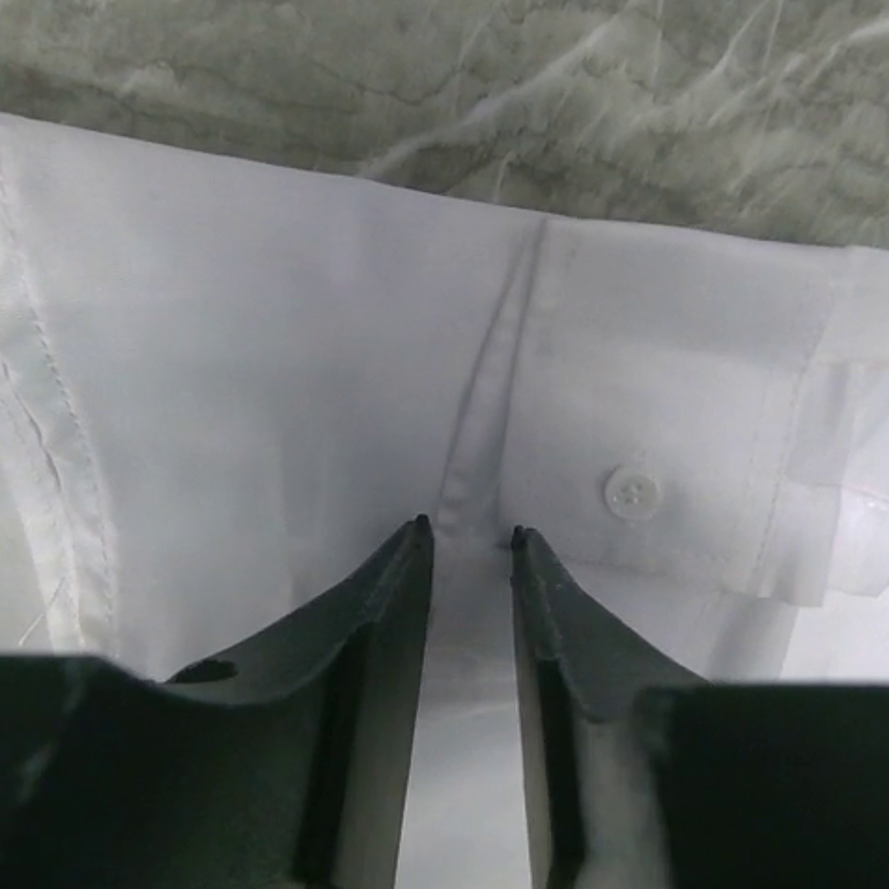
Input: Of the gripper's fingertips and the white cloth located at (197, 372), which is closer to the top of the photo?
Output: The white cloth located at (197, 372).
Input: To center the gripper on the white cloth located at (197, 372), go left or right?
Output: Left.
